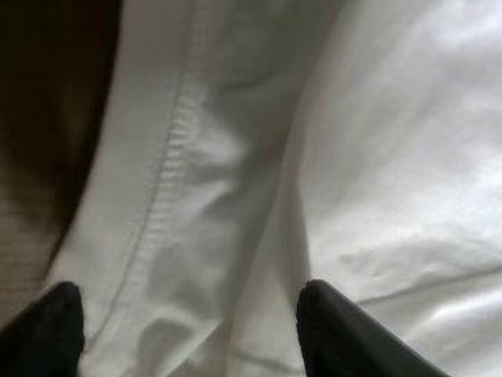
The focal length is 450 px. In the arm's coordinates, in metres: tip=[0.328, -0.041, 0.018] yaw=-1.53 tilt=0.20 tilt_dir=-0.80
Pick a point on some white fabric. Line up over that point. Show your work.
White fabric: at (370, 130)
Spot straight below the gripper: (170, 230)
Offset right in the image ≈ 0.055 m
Offset up in the image ≈ 0.028 m
Image right, in the arm's axes = (cos(yaw), sin(yaw)) = (cos(-1.53), sin(-1.53)) = (0.041, -0.999)
Image up, in the arm's axes = (-sin(yaw), cos(yaw)) = (0.999, 0.041)
Move = offset right × image right + offset up × image up = 0.055 × (0.041, -0.999) + 0.028 × (0.999, 0.041) = (0.030, -0.054) m
Target = tip + move = (0.328, -0.041) + (0.030, -0.054) = (0.358, -0.095) m
Distance to move = √(0.030² + (-0.054)²) = 0.062 m
Already lined up (within 0.02 m)? 0.062 ≥ 0.02, so no
